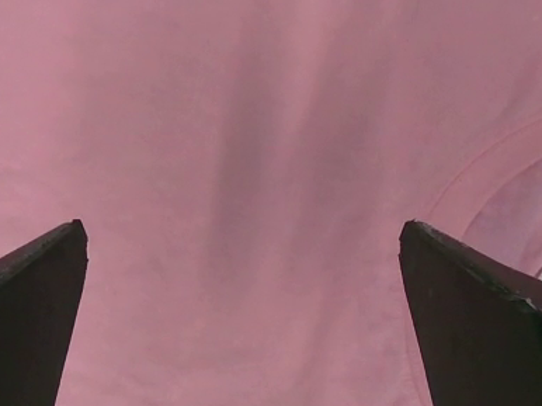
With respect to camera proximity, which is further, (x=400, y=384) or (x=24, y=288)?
(x=400, y=384)

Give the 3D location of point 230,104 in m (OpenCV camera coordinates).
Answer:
(-0.020, -0.049, 0.273)

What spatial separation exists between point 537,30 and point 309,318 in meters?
0.172

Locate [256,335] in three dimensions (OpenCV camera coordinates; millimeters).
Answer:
(-8, 65, 274)

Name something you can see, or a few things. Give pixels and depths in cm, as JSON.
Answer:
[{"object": "pink shirt", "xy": [240, 113], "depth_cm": 27.2}]

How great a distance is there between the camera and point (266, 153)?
0.889ft

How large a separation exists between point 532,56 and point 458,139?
0.166ft

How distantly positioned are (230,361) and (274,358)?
22 millimetres

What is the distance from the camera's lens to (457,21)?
0.257 m

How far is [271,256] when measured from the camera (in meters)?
0.272

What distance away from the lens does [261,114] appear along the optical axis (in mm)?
271

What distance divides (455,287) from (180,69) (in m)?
0.202

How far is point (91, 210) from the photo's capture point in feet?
0.931

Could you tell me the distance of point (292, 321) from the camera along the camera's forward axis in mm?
271

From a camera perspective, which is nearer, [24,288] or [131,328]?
[24,288]

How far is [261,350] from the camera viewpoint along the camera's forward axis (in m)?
0.274

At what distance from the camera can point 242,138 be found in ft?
0.893
